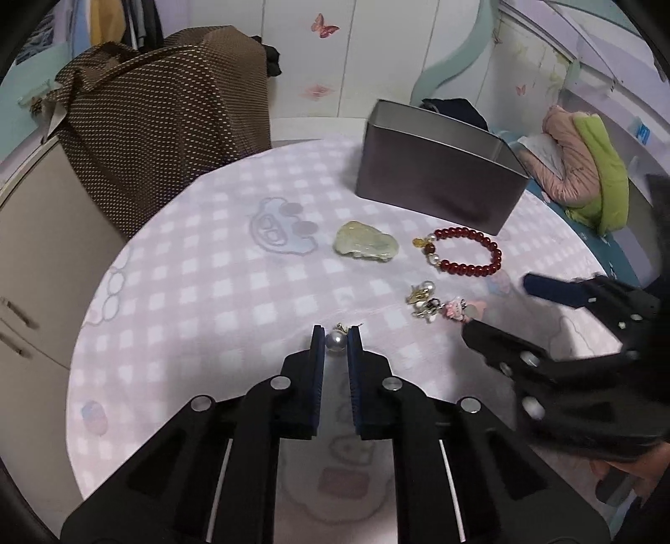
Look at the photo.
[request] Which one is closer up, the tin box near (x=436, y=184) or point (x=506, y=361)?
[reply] point (x=506, y=361)
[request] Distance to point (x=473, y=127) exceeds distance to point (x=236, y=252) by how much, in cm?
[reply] 4.2
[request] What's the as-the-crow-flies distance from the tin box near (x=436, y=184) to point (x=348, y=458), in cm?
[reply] 19.6
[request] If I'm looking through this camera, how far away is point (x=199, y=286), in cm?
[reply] 14.8
